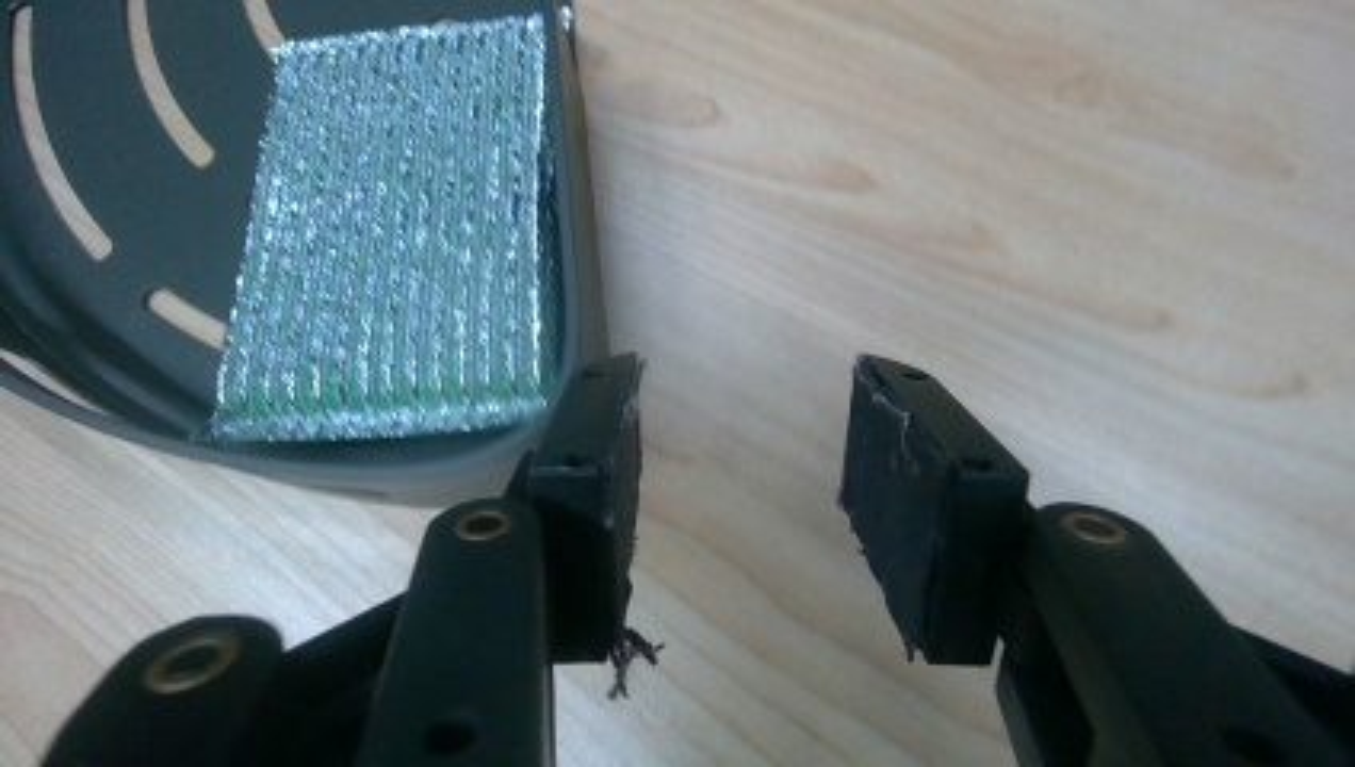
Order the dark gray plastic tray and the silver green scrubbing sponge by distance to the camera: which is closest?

the silver green scrubbing sponge

